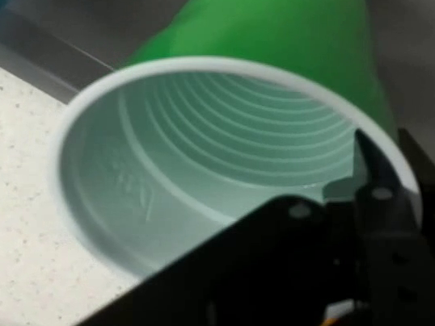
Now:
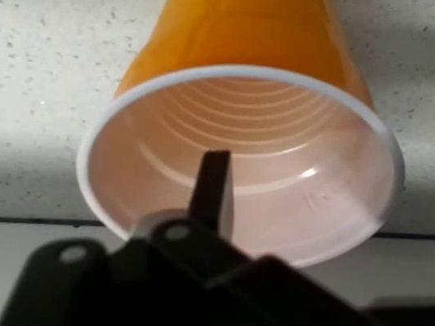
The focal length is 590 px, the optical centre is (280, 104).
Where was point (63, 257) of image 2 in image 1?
on the gripper
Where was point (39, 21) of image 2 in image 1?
hidden
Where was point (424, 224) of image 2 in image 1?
out of view
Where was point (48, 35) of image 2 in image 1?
hidden
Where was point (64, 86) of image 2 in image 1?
hidden
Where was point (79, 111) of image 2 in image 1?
out of view
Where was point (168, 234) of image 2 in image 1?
on the gripper
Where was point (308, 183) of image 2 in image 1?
out of view
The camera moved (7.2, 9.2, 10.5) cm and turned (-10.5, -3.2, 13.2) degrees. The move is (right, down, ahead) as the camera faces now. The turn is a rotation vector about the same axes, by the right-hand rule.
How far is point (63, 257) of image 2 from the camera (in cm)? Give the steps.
Same point in image 1: it moves with the camera, so can't triangulate
Estimated depth ≈ 10.5 cm
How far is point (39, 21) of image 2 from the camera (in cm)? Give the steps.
Same point in image 1: hidden, so can't triangulate
Estimated depth ≈ 27.5 cm
